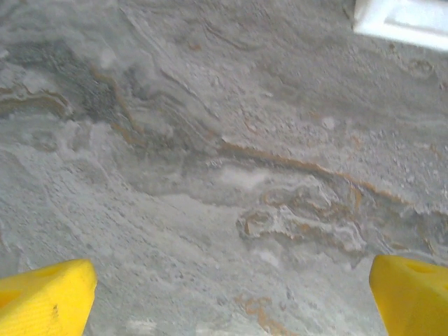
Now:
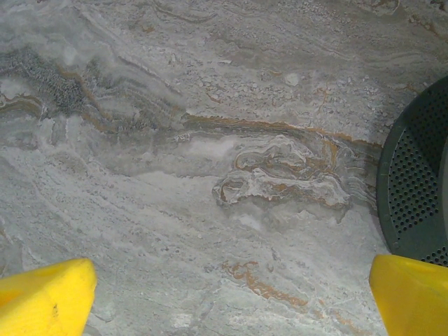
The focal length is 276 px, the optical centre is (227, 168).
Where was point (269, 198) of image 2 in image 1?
[291, 236]
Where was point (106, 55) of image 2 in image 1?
[147, 65]
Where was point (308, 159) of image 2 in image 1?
[333, 203]
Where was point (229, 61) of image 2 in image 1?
[271, 95]
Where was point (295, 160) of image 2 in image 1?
[321, 202]
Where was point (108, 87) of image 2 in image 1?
[143, 98]
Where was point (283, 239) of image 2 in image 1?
[299, 279]
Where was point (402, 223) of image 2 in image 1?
hidden
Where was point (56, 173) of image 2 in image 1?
[72, 180]
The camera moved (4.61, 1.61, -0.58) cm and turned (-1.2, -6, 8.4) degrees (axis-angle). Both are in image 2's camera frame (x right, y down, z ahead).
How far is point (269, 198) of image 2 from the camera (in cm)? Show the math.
Same point in image 1: (291, 236)
Lens distortion: small
Without the rotation = (291, 236) rotated by (1.2, 6, -8.4) degrees = (331, 220)
Parallax in x = 331 - 269 = 62 px
Pixels from centre = 331 - 227 = 104 px
Depth = (focal length × move right - pixels from centre × move ahead) / parallax = (276 × 4.61 - 104 × (-0.58)) / 62 = (1272.36 - (-60.32)) / 62 = 1332.68 / 62 = 21.5 cm
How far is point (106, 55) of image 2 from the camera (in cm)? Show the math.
Same point in image 1: (147, 65)
Lens distortion: small
Without the rotation = (147, 65) rotated by (1.2, 6, -8.4) degrees = (163, 72)
Parallax in x = 163 - 106 = 57 px
Pixels from centre = 163 - 227 = -64 px
Depth = (focal length × move right - pixels from centre × move ahead) / parallax = (276 × 4.61 - (-64) × (-0.58)) / 57 = (1272.36 - 37.12) / 57 = 1235.24 / 57 = 21.7 cm
